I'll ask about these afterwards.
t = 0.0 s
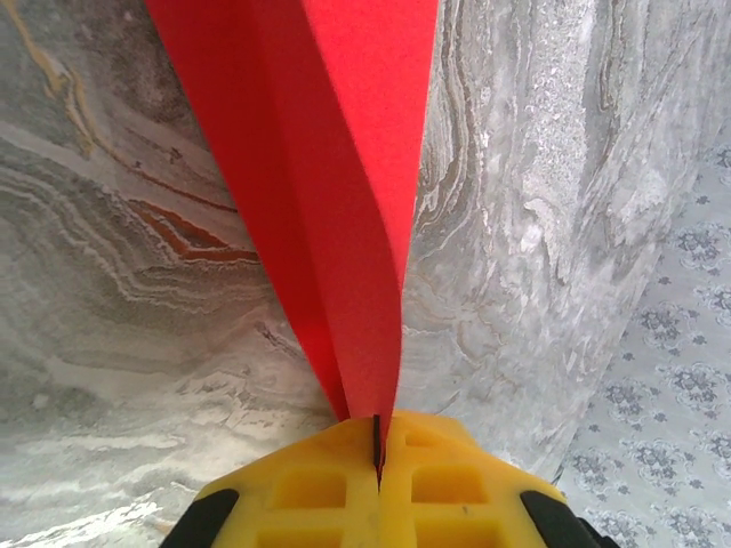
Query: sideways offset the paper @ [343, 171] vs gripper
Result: 7 mm left.
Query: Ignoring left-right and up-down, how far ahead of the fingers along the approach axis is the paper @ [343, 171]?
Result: 20 mm.
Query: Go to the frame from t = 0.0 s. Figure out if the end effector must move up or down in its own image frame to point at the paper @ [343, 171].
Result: Up.
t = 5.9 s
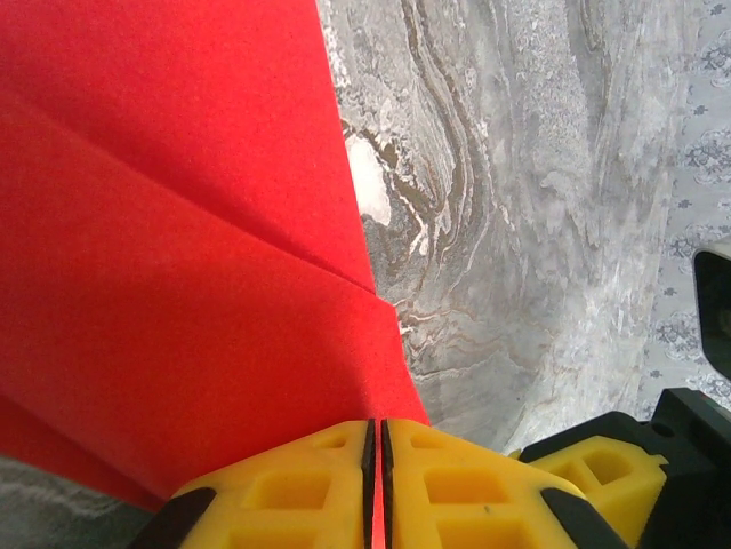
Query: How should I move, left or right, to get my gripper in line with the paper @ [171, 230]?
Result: Left.
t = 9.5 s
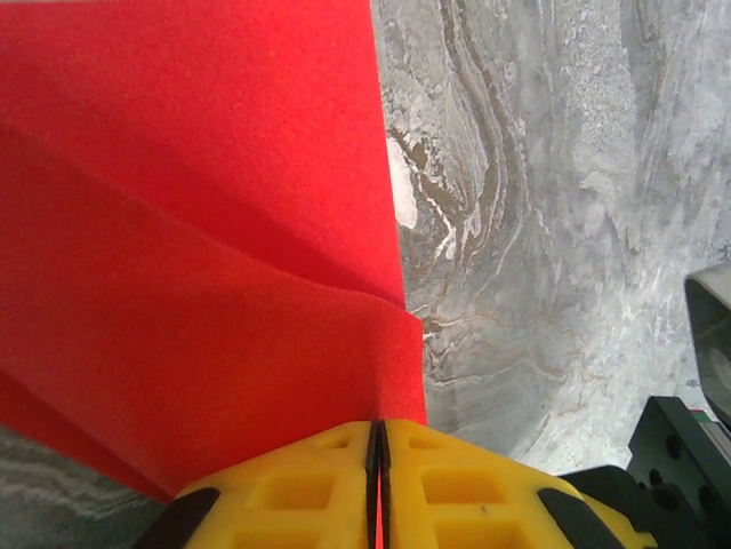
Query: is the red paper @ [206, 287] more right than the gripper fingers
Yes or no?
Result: No.
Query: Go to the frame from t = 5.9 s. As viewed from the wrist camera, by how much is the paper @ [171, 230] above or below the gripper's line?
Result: 51 mm up.
